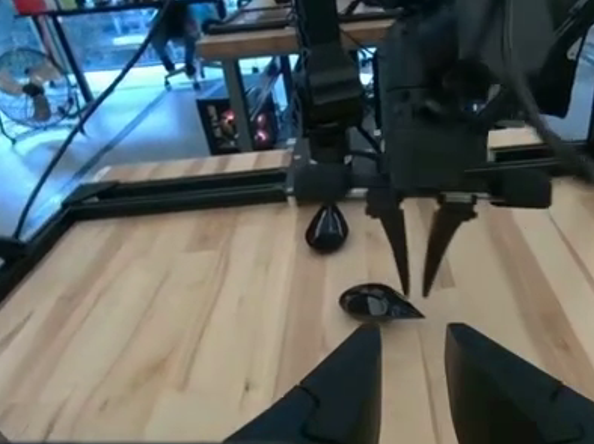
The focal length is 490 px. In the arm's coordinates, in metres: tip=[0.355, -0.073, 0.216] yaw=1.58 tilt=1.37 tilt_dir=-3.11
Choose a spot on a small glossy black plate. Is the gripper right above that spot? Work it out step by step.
Small glossy black plate: pixel (371, 301)
Going straight down, the gripper lands: below the image
Error right in the image ≈ -0.036 m
Error up in the image ≈ 0.289 m
Image right, in the arm's axes = (cos(yaw), sin(yaw)) = (cos(1.58), sin(1.58)) = (-0.009, 1.000)
Image up, in the arm's axes = (-sin(yaw), cos(yaw)) = (-1.000, -0.009)
Move = error right × image right + error up × image up = -0.036 × (-0.009, 1.000) + 0.289 × (-1.000, -0.009) = (-0.289, -0.039) m
Goal = tip + move = (0.355, -0.073) + (-0.289, -0.039) = (0.066, -0.112) m
Distance to move = √((-0.289)² + (-0.039)²) = 0.292 m
Lined up (within 0.02 m)? 0.292 ≥ 0.02, so no
